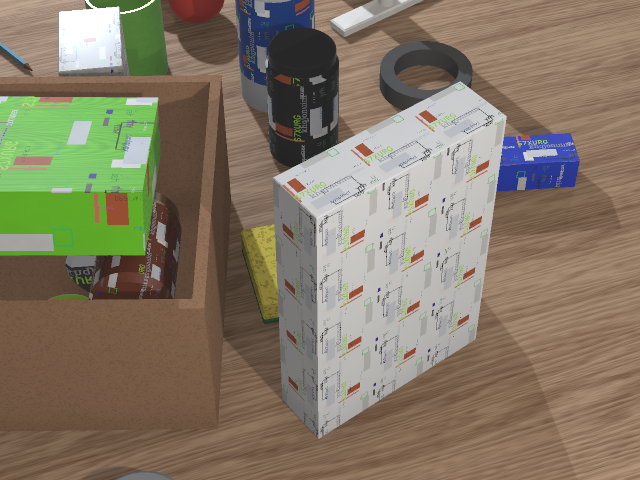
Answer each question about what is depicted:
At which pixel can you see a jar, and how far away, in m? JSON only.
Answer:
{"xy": [302, 95], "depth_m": 1.266}

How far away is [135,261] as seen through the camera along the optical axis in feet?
3.427

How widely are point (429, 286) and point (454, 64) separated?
46.2 cm

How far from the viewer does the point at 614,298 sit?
121.8cm

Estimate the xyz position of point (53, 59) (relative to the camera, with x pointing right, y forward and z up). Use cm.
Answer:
(-32.5, 148.8, 22.0)

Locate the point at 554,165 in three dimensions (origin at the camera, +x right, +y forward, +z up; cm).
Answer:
(25.1, 130.3, 8.0)

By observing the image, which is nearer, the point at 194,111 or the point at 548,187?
the point at 194,111

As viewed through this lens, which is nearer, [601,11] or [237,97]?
[237,97]

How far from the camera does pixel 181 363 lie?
1.041 m

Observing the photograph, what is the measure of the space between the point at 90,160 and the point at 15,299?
24.8 cm

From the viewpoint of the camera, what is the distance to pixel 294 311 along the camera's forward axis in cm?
101.3

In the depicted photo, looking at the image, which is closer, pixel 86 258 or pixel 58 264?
pixel 86 258

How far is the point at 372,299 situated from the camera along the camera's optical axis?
101.6 centimetres

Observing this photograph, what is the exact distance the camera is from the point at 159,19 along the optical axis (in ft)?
4.619

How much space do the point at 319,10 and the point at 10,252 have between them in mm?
680

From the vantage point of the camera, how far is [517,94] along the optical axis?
56.62 inches

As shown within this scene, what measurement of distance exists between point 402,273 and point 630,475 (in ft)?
0.913

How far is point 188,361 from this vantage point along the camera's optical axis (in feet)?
3.410
